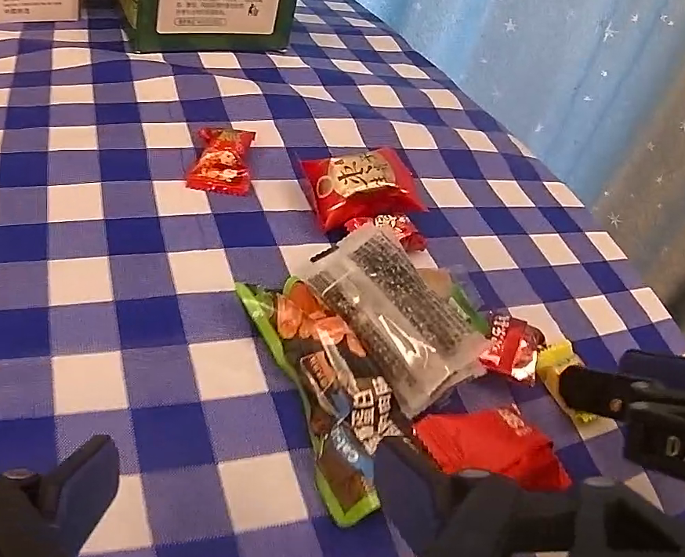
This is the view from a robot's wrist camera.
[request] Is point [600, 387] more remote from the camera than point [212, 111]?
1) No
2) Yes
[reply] 1
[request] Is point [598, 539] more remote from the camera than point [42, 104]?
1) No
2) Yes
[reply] 1
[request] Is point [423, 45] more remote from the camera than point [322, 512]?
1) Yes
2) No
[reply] 1
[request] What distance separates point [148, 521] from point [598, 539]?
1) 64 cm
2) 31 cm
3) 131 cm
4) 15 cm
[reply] 4
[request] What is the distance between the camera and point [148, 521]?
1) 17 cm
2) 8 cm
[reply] 1
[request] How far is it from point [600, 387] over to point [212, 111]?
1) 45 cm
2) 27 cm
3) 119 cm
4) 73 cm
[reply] 2
